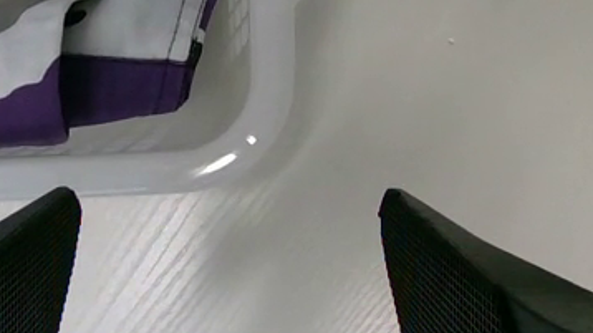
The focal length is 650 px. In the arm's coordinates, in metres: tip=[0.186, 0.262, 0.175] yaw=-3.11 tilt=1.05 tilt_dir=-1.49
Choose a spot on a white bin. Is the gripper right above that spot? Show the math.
White bin: at (204, 144)
Where the gripper would land: (266, 212)
Gap right in the image ≈ -0.014 m
Gap up in the image ≈ 0.018 m
Image right, in the arm's axes = (cos(yaw), sin(yaw)) = (cos(-3.11), sin(-3.11)) = (-1.000, -0.032)
Image up, in the arm's axes = (-sin(yaw), cos(yaw)) = (0.032, -1.000)
Move = gap right × image right + gap up × image up = -0.014 × (-1.000, -0.032) + 0.018 × (0.032, -1.000) = (0.015, -0.018) m
New position = tip + move = (0.186, 0.262) + (0.015, -0.018) = (0.201, 0.244) m
Distance to move = √(0.015² + (-0.018)²) = 0.023 m
Lined up (within 0.02 m)? 0.023 ≥ 0.02, so no
